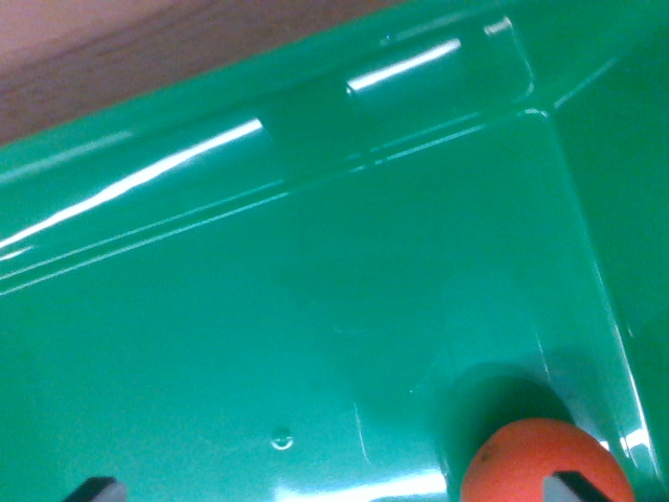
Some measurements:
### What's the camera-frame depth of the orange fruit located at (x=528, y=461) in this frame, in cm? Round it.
27 cm

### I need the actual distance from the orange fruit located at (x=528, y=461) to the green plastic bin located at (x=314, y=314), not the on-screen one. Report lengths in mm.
117 mm

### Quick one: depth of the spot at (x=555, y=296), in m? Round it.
0.31 m

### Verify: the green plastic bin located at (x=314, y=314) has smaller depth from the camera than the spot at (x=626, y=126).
no

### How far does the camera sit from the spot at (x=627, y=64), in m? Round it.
0.24 m

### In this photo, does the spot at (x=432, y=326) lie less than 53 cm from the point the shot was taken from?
yes

